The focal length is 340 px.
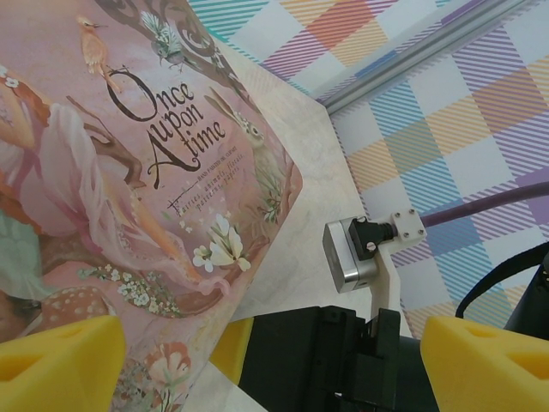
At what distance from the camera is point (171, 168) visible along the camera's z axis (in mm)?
153

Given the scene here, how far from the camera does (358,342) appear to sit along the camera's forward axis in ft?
0.578

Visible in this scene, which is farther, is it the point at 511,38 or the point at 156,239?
the point at 511,38

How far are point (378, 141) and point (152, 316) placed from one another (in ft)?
2.248

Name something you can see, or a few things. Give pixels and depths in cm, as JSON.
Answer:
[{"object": "pink picture-printed box", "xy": [129, 172], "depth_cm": 13.8}]

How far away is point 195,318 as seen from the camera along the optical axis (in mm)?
141

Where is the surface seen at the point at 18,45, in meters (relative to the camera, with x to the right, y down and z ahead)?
(-0.093, -0.060, 0.124)

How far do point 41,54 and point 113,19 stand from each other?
49 millimetres

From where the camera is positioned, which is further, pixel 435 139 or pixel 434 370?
pixel 435 139

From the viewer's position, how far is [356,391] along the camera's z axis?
0.143 metres

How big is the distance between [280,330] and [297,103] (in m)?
0.481

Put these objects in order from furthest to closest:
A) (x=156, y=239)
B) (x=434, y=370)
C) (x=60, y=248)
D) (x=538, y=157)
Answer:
(x=538, y=157) > (x=156, y=239) > (x=60, y=248) > (x=434, y=370)

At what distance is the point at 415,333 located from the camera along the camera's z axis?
0.671 meters

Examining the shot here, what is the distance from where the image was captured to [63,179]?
0.118 meters

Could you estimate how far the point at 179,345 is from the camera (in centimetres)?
13.2

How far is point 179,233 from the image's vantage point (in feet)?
0.480

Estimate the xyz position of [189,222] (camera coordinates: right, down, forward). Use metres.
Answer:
(-0.036, 0.007, 0.152)

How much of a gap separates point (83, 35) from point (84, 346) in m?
0.134
